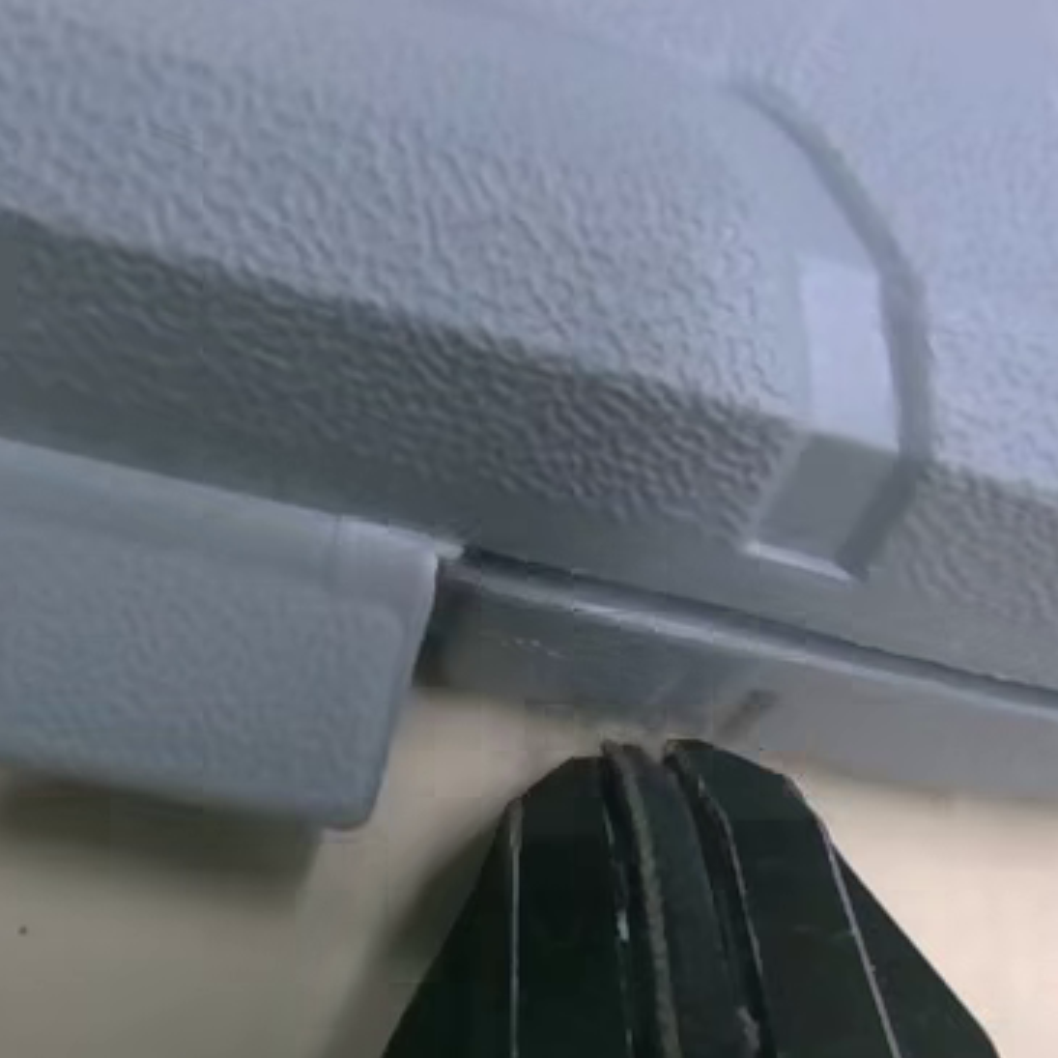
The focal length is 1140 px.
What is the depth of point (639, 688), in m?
0.089
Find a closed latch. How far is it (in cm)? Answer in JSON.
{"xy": [82, 615], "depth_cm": 7.0}
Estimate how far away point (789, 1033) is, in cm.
6.1
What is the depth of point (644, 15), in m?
0.070
